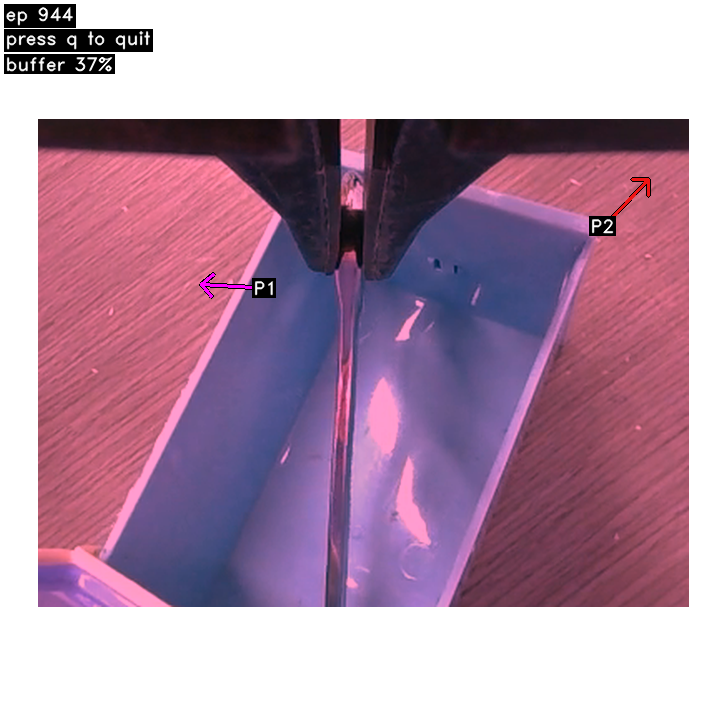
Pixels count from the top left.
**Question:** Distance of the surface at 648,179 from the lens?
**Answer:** Its depth is about 0.22 metres.

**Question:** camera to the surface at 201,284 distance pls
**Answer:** About 0.24 metres from the camera.

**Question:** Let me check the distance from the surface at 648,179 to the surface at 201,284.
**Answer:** About 0.16 metres.

